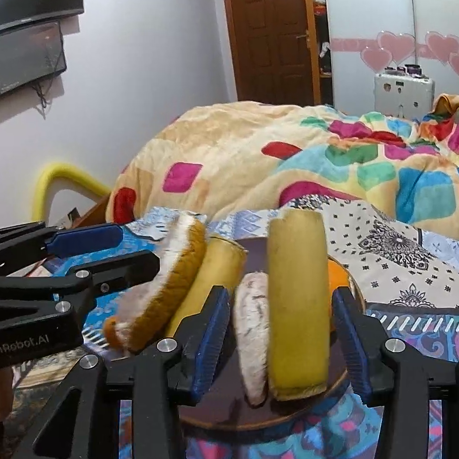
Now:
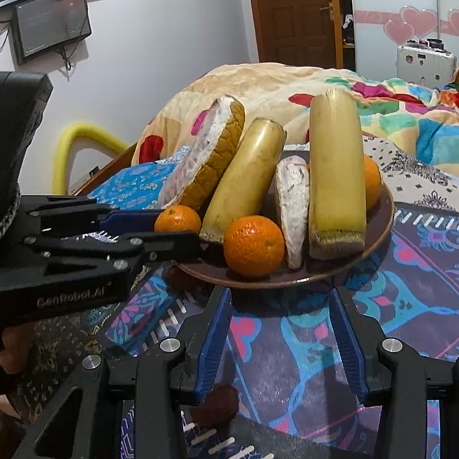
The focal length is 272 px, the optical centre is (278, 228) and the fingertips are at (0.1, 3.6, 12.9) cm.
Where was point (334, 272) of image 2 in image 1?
[296, 412]
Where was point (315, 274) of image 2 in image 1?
[277, 416]
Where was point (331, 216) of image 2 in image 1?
[289, 374]
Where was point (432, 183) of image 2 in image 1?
[412, 269]
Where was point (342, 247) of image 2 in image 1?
[301, 398]
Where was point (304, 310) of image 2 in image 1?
[271, 438]
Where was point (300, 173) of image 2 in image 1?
[258, 311]
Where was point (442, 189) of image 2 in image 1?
[422, 281]
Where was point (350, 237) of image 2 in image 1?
[308, 392]
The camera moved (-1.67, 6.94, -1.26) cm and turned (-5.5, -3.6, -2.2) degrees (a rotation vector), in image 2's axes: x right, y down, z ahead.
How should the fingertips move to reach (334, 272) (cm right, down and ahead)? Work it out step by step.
In image 1: (296, 412)
Lens distortion: too large to triangulate
Depth by eye ≈ 15.0 cm
Right of the camera = (x − centre x) × depth / focal length = (334 − 278) × 15.0 / 272 = 3.1 cm
Down from the camera = (y − centre y) × depth / focal length = (272 − 228) × 15.0 / 272 = 2.4 cm
Offset = (right, down, depth) − fingertips = (3.1, 2.4, 15.0) − (0.1, 3.6, 12.9) = (3.0, -1.2, 2.1) cm
If I closed now, would that point be between the fingertips? no
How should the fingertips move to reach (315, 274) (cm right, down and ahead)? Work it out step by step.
In image 1: (277, 416)
Lens distortion: too large to triangulate
Depth by eye ≈ 15.1 cm
Right of the camera = (x − centre x) × depth / focal length = (315 − 278) × 15.1 / 272 = 2.1 cm
Down from the camera = (y − centre y) × depth / focal length = (274 − 228) × 15.1 / 272 = 2.6 cm
Offset = (right, down, depth) − fingertips = (2.1, 2.6, 15.1) − (0.1, 3.6, 12.9) = (2.0, -1.0, 2.2) cm
If I closed now, would that point be between the fingertips? no
